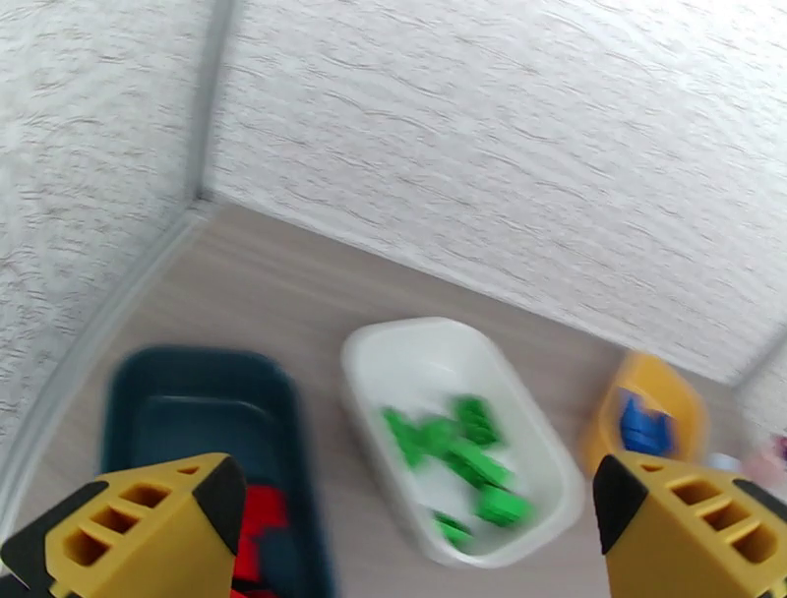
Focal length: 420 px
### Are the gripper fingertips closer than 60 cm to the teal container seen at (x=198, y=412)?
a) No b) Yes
b) Yes

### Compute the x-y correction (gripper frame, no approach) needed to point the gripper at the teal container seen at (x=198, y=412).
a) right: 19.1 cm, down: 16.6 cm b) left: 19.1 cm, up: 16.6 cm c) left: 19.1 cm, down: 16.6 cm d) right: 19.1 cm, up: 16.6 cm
c) left: 19.1 cm, down: 16.6 cm

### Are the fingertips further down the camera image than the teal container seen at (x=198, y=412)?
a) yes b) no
a) yes

